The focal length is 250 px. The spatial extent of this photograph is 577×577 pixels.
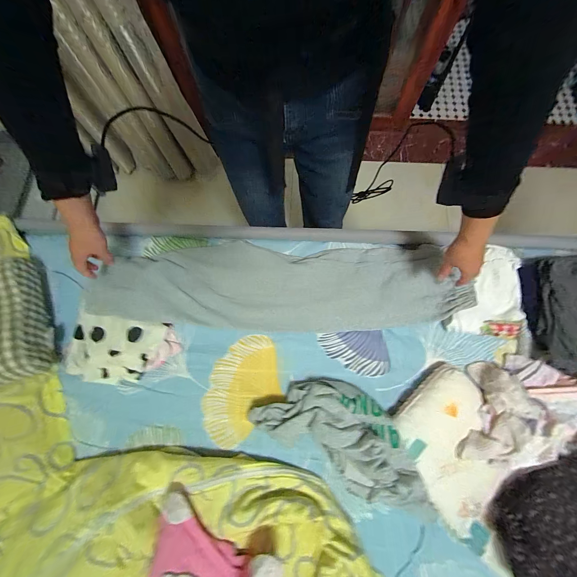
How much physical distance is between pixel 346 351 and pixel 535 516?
1.448 feet

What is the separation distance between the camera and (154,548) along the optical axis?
0.483 meters

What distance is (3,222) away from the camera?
0.648 meters

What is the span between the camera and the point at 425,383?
0.574 metres

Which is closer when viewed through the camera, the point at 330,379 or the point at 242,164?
the point at 242,164

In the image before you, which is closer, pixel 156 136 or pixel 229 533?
pixel 229 533

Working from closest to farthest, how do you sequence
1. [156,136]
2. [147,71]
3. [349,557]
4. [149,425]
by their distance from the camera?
[349,557] → [149,425] → [147,71] → [156,136]

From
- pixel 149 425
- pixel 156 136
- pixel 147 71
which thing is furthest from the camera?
pixel 156 136

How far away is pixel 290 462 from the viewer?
1.885 feet

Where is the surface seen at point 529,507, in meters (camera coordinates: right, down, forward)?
(0.457, 0.415, 0.472)

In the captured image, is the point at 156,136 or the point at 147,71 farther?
the point at 156,136

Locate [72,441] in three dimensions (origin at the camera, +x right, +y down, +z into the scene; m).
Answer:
(-0.510, 0.361, 0.588)

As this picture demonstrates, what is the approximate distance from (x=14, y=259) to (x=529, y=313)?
1.182 m

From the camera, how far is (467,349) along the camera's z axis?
604mm

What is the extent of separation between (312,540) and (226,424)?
28.9 centimetres

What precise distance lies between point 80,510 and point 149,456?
0.139 m

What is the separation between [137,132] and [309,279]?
96.9 centimetres

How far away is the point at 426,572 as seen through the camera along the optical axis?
52.2 centimetres

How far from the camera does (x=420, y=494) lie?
0.476 meters

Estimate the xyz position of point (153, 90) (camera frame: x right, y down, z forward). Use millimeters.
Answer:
(-467, -684, 863)

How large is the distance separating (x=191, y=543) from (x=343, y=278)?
61.6cm

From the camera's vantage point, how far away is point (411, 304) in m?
0.618

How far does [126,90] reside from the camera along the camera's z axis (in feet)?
2.735
